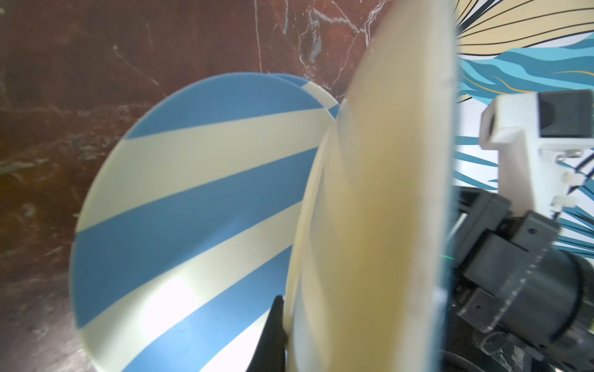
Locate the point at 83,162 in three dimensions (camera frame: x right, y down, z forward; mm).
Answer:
(-97, -10, 95)

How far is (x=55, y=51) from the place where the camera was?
8.6 centimetres

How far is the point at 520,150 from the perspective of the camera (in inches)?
5.26

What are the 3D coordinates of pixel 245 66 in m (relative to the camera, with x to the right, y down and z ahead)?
(-0.034, -0.074, 0.138)

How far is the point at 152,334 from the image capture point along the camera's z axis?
4.19 inches

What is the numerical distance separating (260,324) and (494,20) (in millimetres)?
441

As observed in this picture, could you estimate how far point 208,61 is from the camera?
12.4 centimetres

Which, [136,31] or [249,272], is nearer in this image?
[136,31]

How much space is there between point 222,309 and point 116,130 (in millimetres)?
111

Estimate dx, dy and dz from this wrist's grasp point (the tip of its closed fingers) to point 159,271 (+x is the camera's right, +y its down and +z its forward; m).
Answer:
(-0.070, -0.010, 0.013)

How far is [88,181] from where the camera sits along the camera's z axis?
0.316 ft

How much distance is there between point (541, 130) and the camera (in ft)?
0.421

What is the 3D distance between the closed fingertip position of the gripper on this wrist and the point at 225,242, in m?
0.061

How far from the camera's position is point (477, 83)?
1.076 ft

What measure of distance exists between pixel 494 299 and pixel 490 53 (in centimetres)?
35.0

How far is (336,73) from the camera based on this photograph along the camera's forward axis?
195mm

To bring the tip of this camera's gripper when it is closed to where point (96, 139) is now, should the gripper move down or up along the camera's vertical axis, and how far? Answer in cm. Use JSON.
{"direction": "up", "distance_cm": 7.1}

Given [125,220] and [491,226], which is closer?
[125,220]

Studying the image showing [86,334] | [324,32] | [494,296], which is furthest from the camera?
[324,32]

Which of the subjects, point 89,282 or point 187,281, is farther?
point 187,281

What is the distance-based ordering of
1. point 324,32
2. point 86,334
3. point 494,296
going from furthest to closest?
point 324,32
point 494,296
point 86,334

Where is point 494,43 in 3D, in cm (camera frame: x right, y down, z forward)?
(27.8, -18.7, 29.2)

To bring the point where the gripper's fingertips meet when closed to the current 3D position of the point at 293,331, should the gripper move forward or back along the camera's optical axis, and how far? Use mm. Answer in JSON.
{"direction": "back", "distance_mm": 22}

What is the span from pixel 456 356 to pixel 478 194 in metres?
0.143

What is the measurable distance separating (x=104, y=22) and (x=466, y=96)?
0.452 meters

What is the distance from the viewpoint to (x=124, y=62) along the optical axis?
0.327 feet

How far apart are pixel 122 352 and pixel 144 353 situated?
11mm
